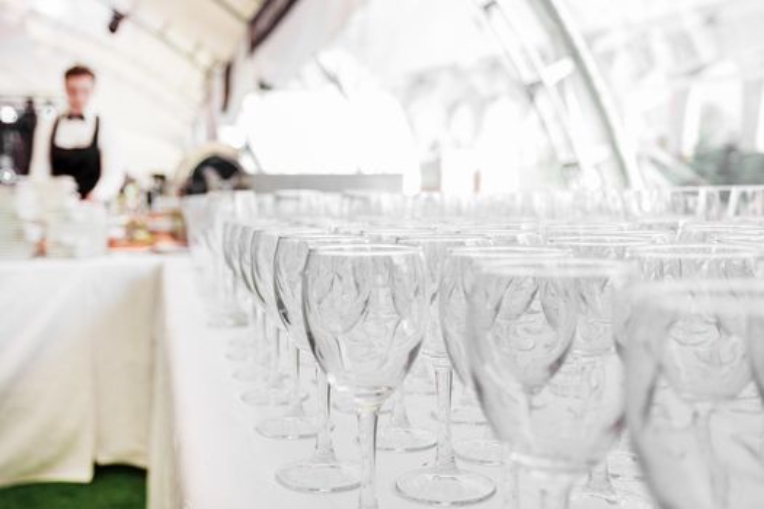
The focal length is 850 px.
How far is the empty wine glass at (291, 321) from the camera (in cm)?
96.5
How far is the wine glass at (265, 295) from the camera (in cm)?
114.6
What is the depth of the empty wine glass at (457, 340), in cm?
63.3
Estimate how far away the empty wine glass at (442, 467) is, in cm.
77.3
